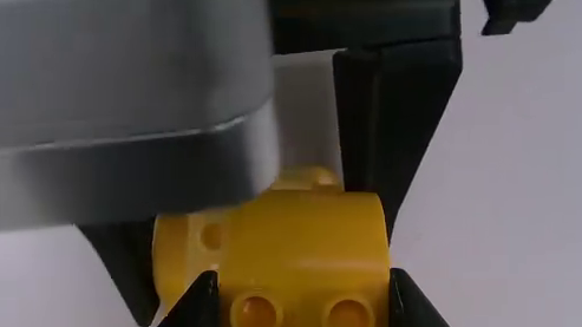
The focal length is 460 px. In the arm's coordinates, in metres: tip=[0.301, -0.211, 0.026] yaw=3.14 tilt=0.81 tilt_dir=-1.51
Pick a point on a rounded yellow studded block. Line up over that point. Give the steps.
Rounded yellow studded block: pixel (305, 234)
Going straight down, the gripper lands at: (293, 299)
Offset right in the picture ≈ 0.003 m
Offset up in the picture ≈ 0.011 m
Picture right, in the arm's axes = (cos(yaw), sin(yaw)) = (cos(3.14), sin(3.14)) = (-1.000, 0.002)
Picture up, in the arm's axes = (-sin(yaw), cos(yaw)) = (-0.002, -1.000)
Move = offset right × picture right + offset up × picture up = 0.003 × (-1.000, 0.002) + 0.011 × (-0.002, -1.000) = (-0.003, -0.011) m
New position = tip + move = (0.301, -0.211) + (-0.003, -0.011) = (0.298, -0.222) m
Distance to move = √((-0.003)² + (-0.011)²) = 0.011 m
Lined up before moving (within 0.02 m)? 0.011 < 0.02, so yes
